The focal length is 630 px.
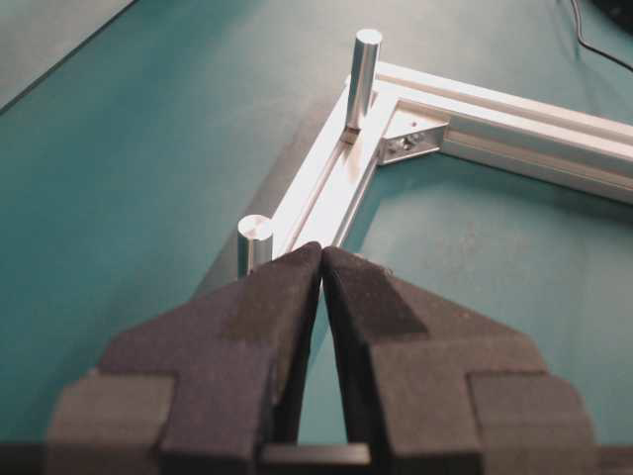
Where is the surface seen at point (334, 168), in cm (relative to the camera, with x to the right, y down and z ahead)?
(1.4, -3.2, 31.3)

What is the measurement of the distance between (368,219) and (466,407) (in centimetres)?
25.7

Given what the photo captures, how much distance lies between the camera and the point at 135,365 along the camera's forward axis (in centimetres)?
7.7

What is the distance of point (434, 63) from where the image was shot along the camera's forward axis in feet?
1.402

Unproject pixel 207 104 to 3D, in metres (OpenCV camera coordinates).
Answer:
(-0.060, -0.079, 0.383)

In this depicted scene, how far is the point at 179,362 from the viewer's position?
0.256ft

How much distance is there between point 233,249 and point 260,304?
8.25 inches

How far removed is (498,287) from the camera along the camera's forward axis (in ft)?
0.983

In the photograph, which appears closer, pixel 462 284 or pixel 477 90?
pixel 462 284

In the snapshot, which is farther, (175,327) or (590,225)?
(590,225)

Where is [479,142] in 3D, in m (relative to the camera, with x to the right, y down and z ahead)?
(0.098, -0.051, 0.355)

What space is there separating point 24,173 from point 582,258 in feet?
0.957

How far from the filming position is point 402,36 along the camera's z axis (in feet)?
1.476

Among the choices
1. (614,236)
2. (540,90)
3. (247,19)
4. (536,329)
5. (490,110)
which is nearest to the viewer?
(536,329)

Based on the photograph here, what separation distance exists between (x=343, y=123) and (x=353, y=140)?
0.012 meters

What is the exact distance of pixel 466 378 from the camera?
73mm

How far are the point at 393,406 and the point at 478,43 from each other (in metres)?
0.426

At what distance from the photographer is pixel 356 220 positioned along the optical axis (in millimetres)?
324

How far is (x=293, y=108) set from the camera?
385 millimetres

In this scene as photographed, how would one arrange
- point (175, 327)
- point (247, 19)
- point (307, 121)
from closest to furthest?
point (175, 327) → point (307, 121) → point (247, 19)

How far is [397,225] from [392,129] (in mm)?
55

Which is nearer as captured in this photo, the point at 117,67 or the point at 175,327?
the point at 175,327

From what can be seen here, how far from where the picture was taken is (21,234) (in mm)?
304
